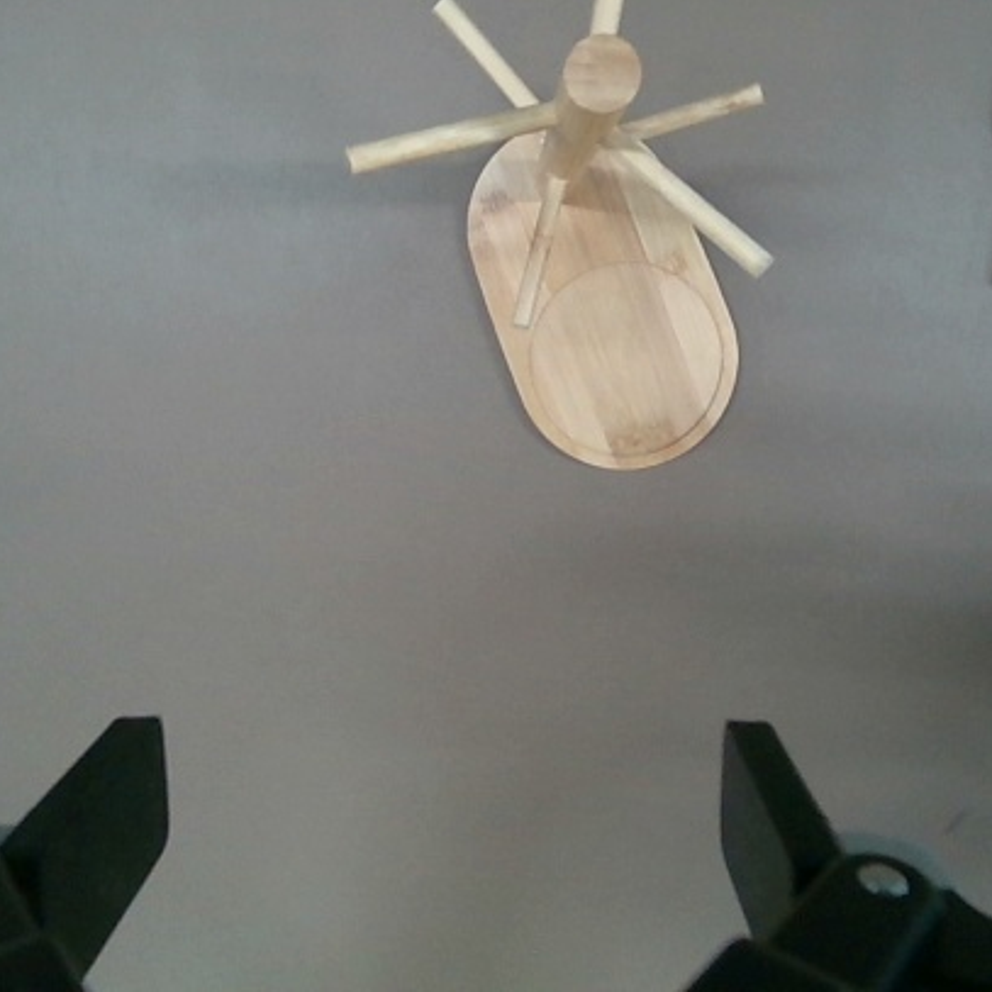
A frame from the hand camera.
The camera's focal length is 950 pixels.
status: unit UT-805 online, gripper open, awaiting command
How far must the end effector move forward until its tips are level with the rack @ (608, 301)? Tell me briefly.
424 millimeters from the fingertips.

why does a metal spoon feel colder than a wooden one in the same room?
metal conducts heat away from your hand faster than wood does.

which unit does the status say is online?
UT-805

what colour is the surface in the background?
plain grey

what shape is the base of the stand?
it's a long oval with rounded ends.

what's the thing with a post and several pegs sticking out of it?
it looks like a wooden mug tree, a stand for hanging cups.

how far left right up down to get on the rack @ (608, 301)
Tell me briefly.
74 millimeters to the right and 97 millimeters up, then it's aligned.

